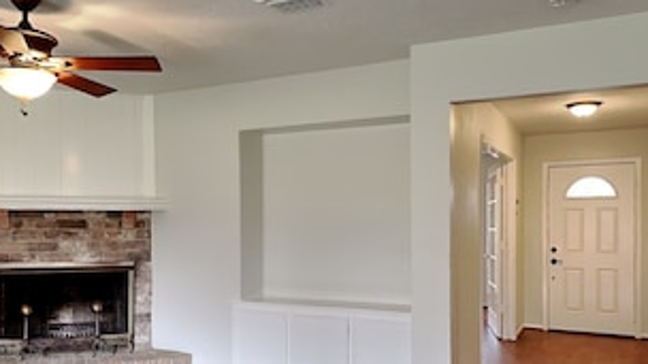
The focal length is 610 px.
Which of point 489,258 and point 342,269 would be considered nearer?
point 342,269

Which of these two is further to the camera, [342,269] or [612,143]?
[612,143]

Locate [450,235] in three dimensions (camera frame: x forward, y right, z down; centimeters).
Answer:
(394, 79, 35)

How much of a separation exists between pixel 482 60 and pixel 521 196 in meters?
4.30

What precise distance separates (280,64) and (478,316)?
2.64 metres

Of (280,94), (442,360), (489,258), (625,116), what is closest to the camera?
(442,360)

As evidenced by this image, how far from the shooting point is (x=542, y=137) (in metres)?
7.88

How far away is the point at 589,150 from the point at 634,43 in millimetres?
4334

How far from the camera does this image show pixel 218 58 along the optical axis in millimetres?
4306

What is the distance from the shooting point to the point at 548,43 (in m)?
3.70

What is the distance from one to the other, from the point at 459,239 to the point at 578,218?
3.92 meters

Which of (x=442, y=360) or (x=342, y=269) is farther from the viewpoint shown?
(x=342, y=269)

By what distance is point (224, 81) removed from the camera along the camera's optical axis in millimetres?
5023

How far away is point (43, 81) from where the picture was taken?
2.94 meters

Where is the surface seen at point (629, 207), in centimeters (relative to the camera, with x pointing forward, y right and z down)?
(737, 350, 32)

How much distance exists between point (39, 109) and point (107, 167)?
0.74 m

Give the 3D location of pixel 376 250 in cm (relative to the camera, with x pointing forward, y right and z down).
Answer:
(489, 40, 55)

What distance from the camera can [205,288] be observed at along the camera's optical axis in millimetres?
5176

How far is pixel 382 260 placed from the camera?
4.86 meters

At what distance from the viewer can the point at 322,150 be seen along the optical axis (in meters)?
5.13

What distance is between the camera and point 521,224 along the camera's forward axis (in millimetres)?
7797

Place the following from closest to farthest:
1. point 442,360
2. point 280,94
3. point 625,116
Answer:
1. point 442,360
2. point 280,94
3. point 625,116

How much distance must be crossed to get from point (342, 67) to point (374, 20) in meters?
1.05
